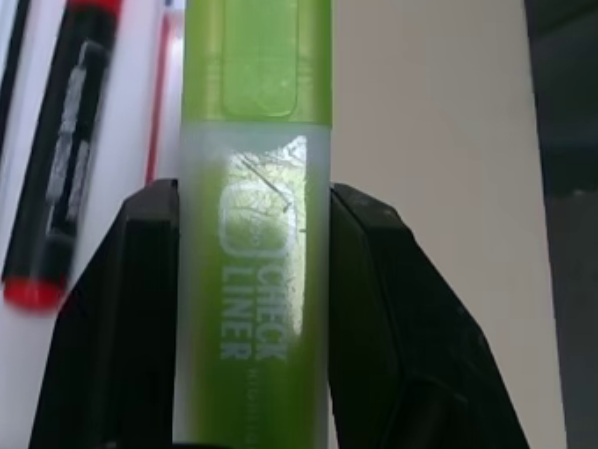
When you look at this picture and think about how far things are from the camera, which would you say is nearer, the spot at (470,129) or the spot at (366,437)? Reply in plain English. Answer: Between the spot at (366,437) and the spot at (470,129), the nearer to the camera turns out to be the spot at (366,437).
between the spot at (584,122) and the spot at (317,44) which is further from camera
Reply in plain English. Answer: Ranking the spot at (584,122) and the spot at (317,44) by depth, the farther comes out as the spot at (584,122).
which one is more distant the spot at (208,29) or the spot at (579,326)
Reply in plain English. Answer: Of the spot at (208,29) and the spot at (579,326), the one farther from the camera is the spot at (579,326).
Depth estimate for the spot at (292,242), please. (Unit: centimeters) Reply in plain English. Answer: The range from the camera to the spot at (292,242) is 10.5 centimetres.
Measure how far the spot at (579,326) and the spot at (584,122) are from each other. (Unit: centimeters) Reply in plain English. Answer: The vector from the spot at (579,326) to the spot at (584,122) has a length of 62.4 centimetres.
